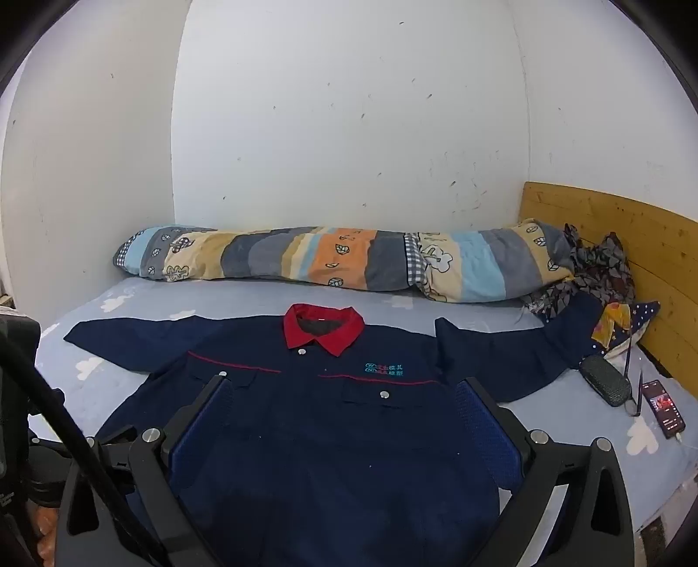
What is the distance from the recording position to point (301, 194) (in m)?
1.238

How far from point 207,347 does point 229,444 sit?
0.254m

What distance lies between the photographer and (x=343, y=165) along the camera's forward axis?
1163mm

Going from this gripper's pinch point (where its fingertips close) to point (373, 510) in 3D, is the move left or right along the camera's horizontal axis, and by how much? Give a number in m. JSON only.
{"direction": "right", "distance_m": 0.031}

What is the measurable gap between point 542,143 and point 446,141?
60.3cm

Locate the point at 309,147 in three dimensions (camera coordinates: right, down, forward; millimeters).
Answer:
(-162, -738, 1136)

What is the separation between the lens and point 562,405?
33.0 centimetres

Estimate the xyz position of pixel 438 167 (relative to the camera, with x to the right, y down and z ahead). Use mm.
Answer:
(460, -644, 1126)

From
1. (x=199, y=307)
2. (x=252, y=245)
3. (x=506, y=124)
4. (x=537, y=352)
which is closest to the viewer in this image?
(x=537, y=352)

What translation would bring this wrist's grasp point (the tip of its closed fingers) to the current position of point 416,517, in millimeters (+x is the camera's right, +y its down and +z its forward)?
(77, 193, 79)

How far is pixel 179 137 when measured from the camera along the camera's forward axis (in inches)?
43.80

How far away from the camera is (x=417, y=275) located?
71.2cm

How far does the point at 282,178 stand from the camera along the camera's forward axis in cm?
120.9

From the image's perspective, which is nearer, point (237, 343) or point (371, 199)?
point (237, 343)

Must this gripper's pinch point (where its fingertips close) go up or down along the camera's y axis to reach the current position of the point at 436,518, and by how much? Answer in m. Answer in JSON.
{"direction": "down", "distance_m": 0.195}

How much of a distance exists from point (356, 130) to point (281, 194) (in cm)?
48.9

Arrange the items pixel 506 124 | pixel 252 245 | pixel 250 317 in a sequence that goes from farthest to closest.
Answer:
pixel 506 124 > pixel 252 245 > pixel 250 317

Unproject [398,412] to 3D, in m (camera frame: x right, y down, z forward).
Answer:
(0.081, 0.163, 0.366)

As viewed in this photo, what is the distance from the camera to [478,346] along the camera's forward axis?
47.4 cm

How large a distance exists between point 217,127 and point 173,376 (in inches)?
51.72

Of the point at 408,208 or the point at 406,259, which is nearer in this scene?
the point at 406,259

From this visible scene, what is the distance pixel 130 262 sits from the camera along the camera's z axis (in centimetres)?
85.9

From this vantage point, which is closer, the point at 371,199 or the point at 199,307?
the point at 199,307

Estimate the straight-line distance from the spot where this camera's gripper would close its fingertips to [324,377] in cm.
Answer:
32.4

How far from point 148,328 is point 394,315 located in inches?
25.24

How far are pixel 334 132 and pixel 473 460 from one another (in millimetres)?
1318

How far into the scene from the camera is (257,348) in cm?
51.1
